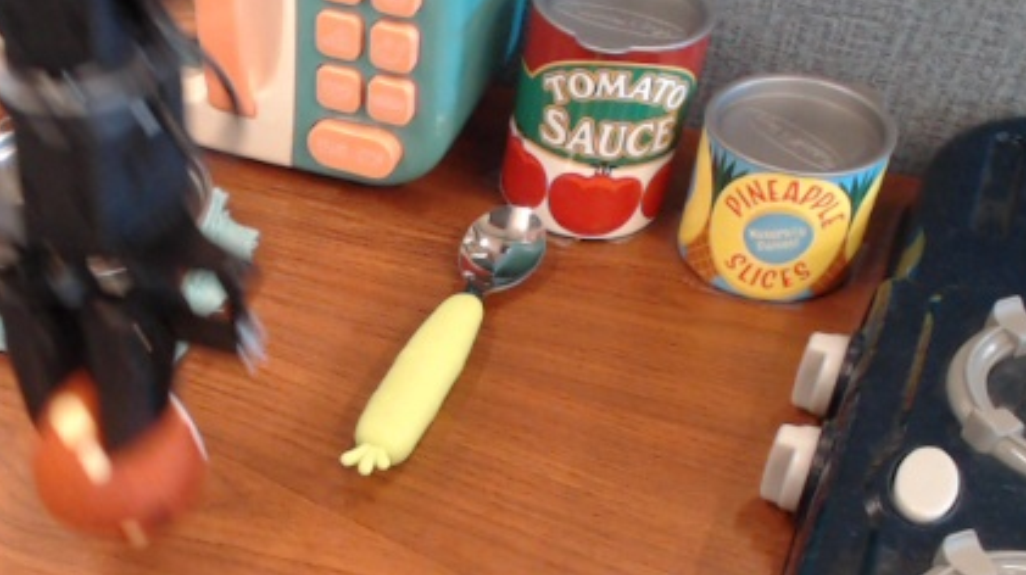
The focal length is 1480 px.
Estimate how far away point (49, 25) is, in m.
0.360
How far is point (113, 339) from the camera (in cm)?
39.9
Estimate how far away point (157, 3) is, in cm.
37.0
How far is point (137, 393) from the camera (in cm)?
40.8
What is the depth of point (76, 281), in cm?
41.6
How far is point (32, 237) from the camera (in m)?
0.397
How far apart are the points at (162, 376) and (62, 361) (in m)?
0.029
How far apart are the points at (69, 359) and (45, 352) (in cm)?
1.3
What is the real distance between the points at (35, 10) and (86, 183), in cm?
4.4
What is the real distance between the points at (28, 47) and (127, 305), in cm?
7.0
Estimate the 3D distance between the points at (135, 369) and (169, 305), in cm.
2.0
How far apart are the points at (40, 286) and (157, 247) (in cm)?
4.1
